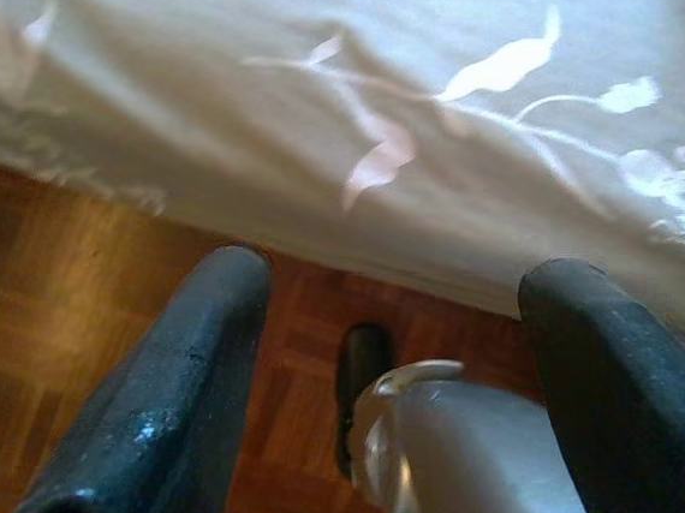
[request] Please report the distance between the lens and the wooden floor at (x=71, y=279).
Options: 128 centimeters | 34 centimeters | 66 centimeters
[reply] 66 centimeters
[request] Please report the distance between the lens and the spot at (x=272, y=477).
Options: 6 centimeters | 14 centimeters | 65 centimeters | 30 centimeters
[reply] 65 centimeters
[request] Please report the distance between the lens and the spot at (x=583, y=33).
Options: 22 centimeters | 10 centimeters
[reply] 22 centimeters
[request] Please report the distance between the lens and the spot at (x=603, y=213).
Options: 12 centimeters | 22 centimeters
[reply] 22 centimeters
[request] Please report the distance between the lens and the spot at (x=579, y=67).
Options: 6 centimeters | 14 centimeters | 22 centimeters | 9 centimeters
[reply] 22 centimeters
[request] Please report the distance between the lens and the spot at (x=278, y=458).
Options: 17 centimeters | 9 centimeters | 65 centimeters | 33 centimeters
[reply] 65 centimeters
